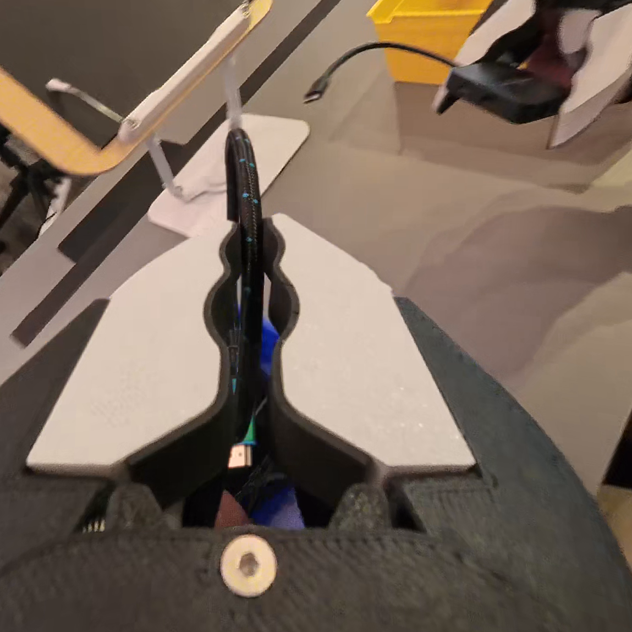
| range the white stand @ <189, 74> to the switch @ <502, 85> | 12 in |
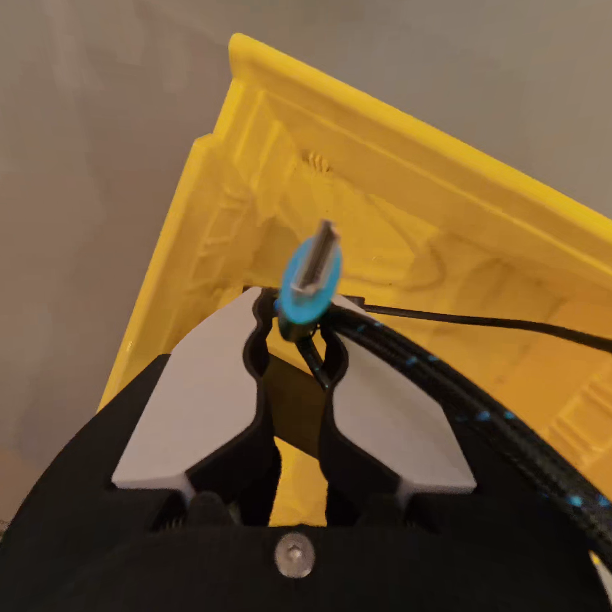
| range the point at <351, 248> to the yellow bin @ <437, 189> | 3 in |
